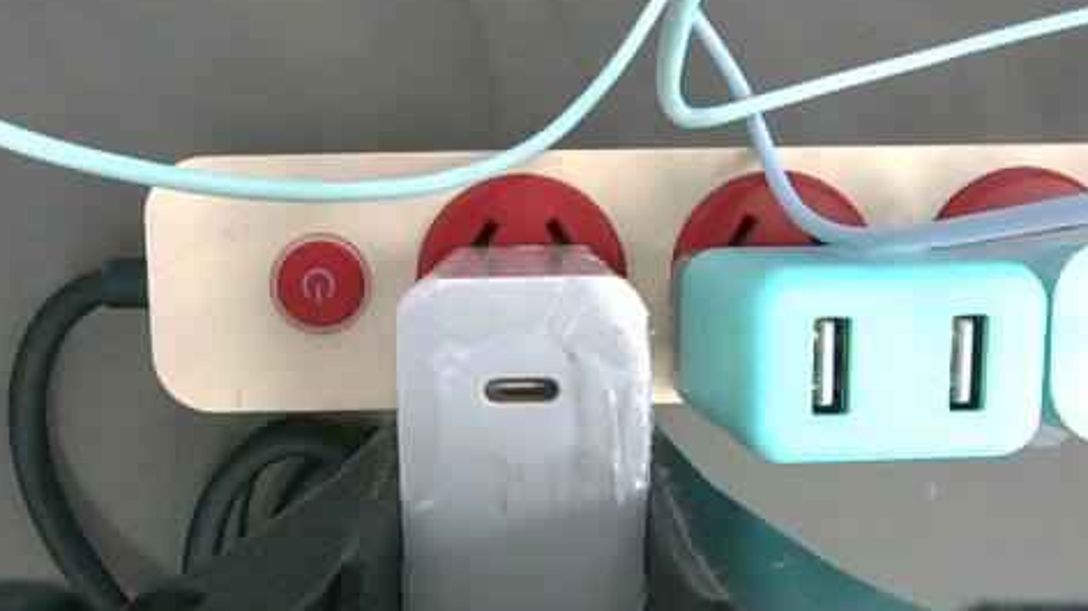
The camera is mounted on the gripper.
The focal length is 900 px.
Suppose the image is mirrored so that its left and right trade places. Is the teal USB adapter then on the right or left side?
Left
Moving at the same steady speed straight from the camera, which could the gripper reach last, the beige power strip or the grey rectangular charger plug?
The beige power strip
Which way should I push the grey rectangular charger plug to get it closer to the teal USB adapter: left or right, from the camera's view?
Right
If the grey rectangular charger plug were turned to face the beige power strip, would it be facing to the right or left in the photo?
Left
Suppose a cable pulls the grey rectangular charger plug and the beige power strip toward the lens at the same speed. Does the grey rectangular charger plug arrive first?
Yes
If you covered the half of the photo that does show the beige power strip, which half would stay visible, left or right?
Right
